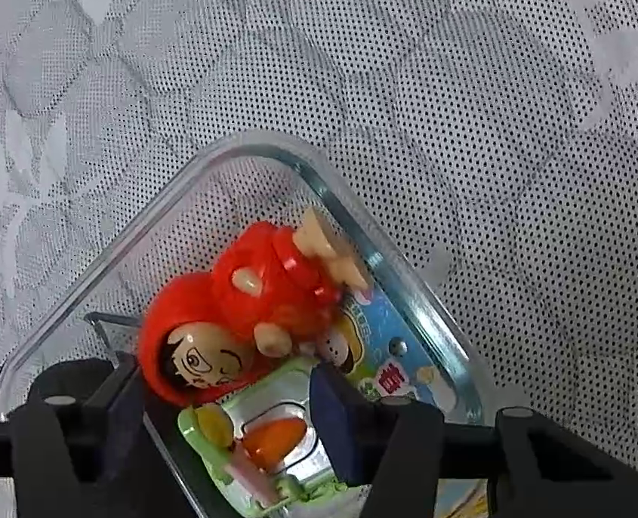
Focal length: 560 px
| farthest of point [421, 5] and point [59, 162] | point [59, 162] |
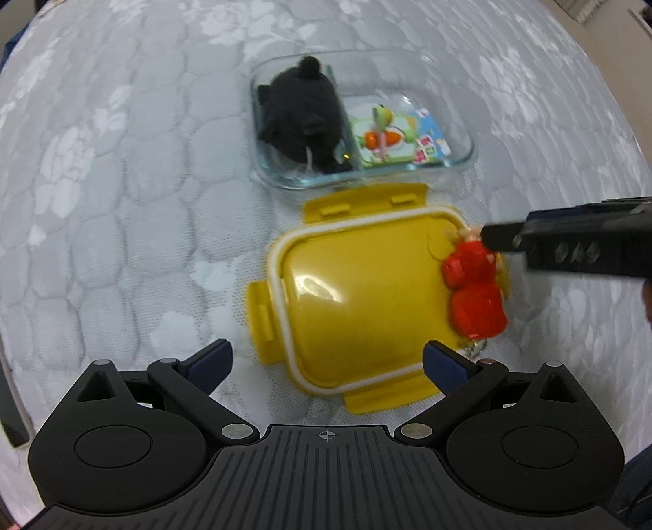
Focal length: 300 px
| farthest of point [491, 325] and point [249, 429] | point [491, 325] |
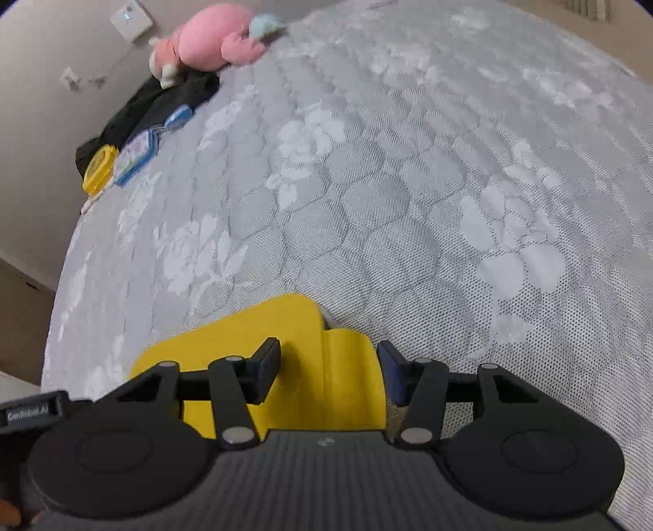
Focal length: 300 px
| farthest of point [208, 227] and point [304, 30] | point [304, 30] |
